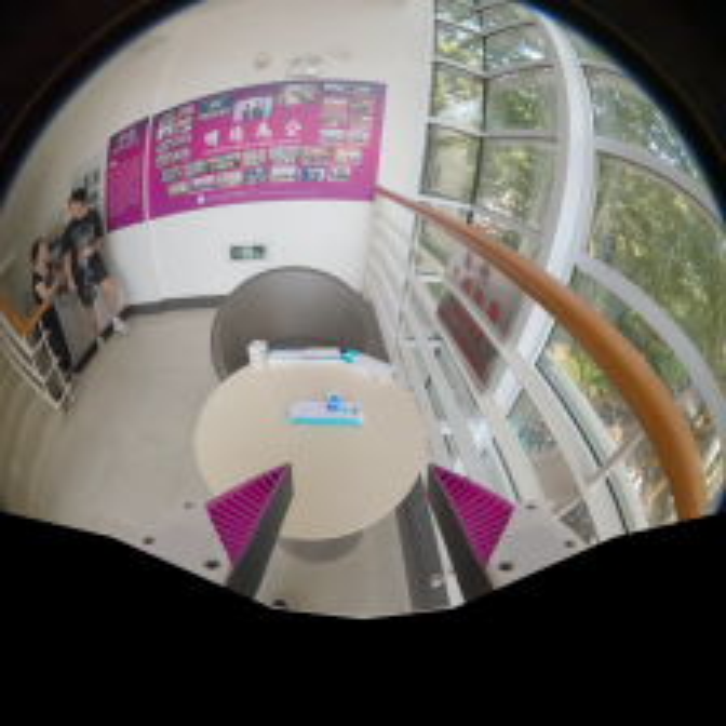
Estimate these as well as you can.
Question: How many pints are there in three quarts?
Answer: There are six pints in three quarts.

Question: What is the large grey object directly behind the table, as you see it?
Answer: It is a grey chair with a curved back.

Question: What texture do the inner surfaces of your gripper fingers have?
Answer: They have a ribbed texture of parallel ridges.

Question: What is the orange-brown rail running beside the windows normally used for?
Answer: It is normally used for holding on to for support and safety.

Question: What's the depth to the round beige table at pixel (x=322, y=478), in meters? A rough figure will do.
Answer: 0.6

